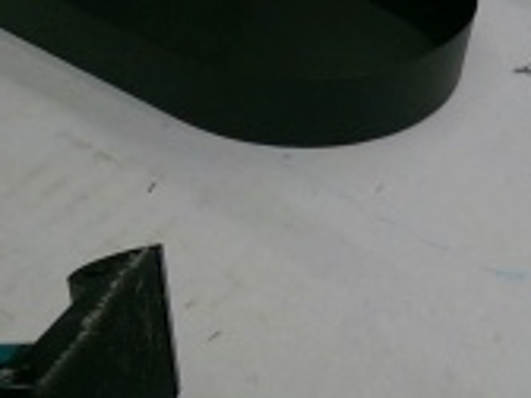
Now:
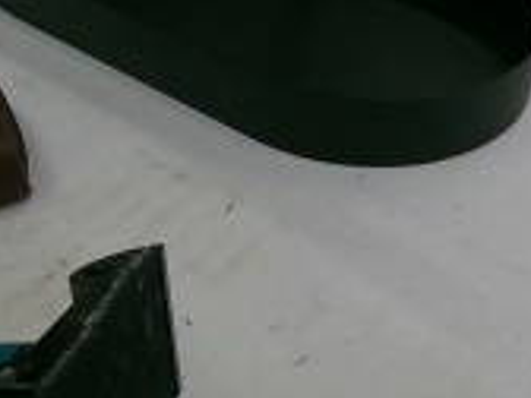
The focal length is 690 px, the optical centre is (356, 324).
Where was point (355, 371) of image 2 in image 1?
[269, 345]
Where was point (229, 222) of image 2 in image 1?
[150, 201]
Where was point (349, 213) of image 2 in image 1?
[272, 192]
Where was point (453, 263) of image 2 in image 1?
[373, 241]
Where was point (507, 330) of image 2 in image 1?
[422, 305]
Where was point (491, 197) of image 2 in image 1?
[415, 177]
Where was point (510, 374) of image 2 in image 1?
[423, 347]
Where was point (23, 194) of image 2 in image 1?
out of view
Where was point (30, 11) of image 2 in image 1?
out of view
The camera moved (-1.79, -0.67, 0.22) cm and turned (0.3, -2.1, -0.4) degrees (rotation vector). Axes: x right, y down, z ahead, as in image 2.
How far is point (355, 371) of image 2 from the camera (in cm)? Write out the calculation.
Same point in image 1: (269, 345)
Lens distortion: small
Corrected for the turn = (269, 345) rotated by (-0.3, 2.1, 0.4) degrees = (294, 348)
Parallax in x = 294 − 355 = -61 px
Pixels from centre = 294 − 356 = -62 px
Depth = (focal length × move right − pixels from centre × move ahead) / parallax = (690 × (-1.79) − (-62) × 0.22) / (-61) = (-1235.1 − (-13.64)) / (-61) = -1221.46 / (-61) = 20.0 cm
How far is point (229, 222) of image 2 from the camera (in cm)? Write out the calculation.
Same point in image 1: (150, 201)
Lens distortion: small
Corrected for the turn = (150, 201) rotated by (-0.3, 2.1, 0.4) degrees = (178, 205)
Parallax in x = 178 − 229 = -51 px
Pixels from centre = 178 − 356 = -178 px
Depth = (focal length × move right − pixels from centre × move ahead) / parallax = (690 × (-1.79) − (-178) × 0.22) / (-51) = (-1235.1 − (-39.16)) / (-51) = -1195.94 / (-51) = 23.4 cm
